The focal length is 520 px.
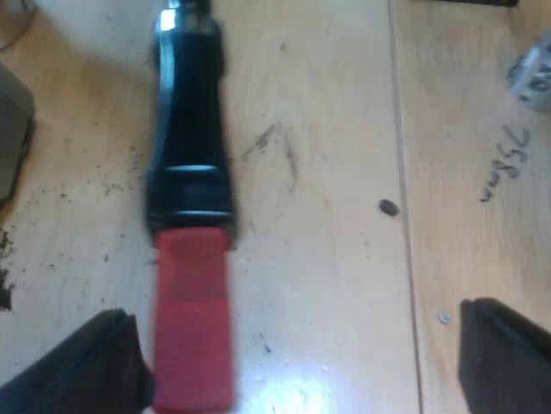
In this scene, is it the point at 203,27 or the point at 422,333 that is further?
the point at 203,27

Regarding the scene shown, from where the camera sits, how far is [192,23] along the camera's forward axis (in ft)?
1.142

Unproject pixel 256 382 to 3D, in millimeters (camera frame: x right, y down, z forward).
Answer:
(-10, 93, 277)

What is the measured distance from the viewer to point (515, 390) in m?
0.093

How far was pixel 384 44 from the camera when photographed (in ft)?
1.284

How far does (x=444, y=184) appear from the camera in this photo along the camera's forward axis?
339mm

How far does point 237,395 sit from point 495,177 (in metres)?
0.212

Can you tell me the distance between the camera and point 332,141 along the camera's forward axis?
0.349 meters

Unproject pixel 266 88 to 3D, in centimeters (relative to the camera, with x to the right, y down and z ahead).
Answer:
(-0.6, -8.2, 36.7)

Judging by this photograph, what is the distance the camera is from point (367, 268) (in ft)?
1.016

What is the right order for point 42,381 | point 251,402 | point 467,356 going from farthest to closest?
point 251,402
point 467,356
point 42,381

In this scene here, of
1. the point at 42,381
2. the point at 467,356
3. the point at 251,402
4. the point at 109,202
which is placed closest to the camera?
the point at 42,381

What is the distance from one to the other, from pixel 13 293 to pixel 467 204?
0.895ft

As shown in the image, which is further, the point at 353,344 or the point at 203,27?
the point at 203,27

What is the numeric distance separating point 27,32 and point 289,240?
241 millimetres

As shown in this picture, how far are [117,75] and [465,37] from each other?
255mm

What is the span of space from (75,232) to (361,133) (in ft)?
0.626

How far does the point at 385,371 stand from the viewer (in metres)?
0.283

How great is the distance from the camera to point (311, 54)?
0.383m

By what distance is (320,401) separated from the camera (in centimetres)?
27.4

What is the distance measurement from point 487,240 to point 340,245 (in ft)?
0.299

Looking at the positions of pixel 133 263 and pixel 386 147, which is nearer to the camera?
pixel 133 263

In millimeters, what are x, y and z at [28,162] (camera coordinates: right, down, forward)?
(-152, -27, 330)
